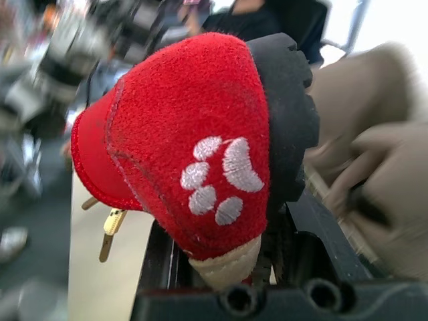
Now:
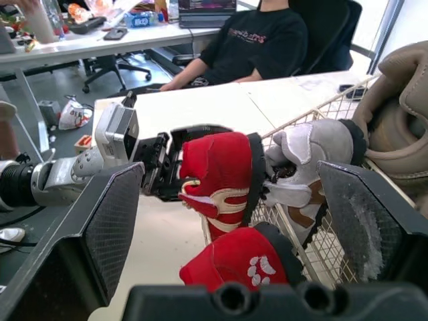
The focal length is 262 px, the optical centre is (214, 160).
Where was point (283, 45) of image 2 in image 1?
hidden
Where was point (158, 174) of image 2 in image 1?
hidden
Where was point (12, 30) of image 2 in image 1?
out of view
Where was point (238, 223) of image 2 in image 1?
hidden
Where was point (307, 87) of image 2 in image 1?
hidden
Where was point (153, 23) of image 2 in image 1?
hidden
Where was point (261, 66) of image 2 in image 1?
hidden
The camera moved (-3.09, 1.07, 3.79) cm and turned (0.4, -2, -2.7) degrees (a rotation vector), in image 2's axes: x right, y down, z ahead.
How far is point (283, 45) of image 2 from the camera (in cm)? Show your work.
Same point in image 1: hidden, so can't triangulate
Depth by eye ≈ 95.8 cm
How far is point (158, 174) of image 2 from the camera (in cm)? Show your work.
Same point in image 1: hidden, so can't triangulate
Depth by eye ≈ 26.5 cm
